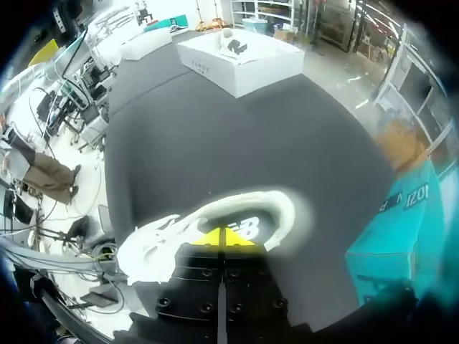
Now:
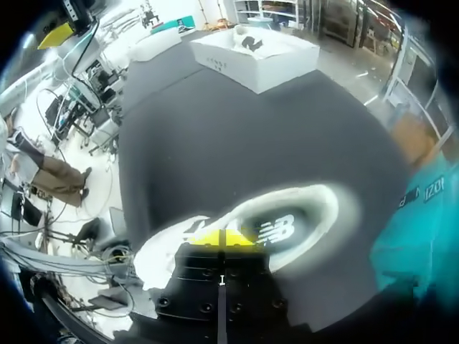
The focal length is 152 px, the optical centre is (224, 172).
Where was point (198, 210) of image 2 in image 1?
[173, 209]
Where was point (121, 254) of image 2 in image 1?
[110, 251]
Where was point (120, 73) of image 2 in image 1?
[112, 69]
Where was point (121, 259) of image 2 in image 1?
[110, 257]
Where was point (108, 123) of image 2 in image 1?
[98, 120]
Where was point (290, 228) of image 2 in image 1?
[254, 230]
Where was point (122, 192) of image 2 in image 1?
[108, 190]
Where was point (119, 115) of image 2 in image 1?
[108, 112]
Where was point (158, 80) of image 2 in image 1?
[145, 81]
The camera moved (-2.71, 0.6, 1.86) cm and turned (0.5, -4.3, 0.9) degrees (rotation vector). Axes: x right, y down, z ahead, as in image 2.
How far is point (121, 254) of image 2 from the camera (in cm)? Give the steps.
Same point in image 1: (110, 251)
Lens distortion: too large to triangulate
Depth: about 76.8 cm
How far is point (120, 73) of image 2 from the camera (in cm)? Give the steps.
Same point in image 1: (112, 69)
Lens distortion: too large to triangulate
Depth: about 210.6 cm
